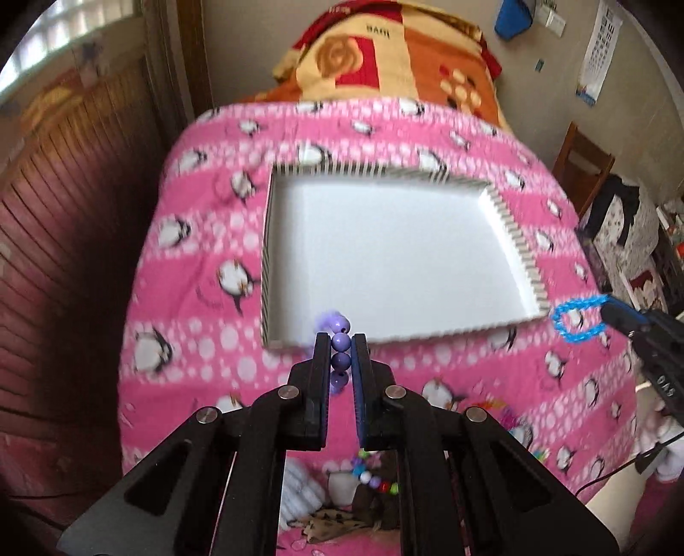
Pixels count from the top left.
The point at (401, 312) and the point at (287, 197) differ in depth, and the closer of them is the point at (401, 312).
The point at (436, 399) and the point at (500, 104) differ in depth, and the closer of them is the point at (436, 399).
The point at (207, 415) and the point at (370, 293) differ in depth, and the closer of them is the point at (207, 415).
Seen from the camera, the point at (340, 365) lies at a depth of 12 centimeters.
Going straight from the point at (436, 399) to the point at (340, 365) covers 16 centimeters.
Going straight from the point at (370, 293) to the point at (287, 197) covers 16 centimeters.
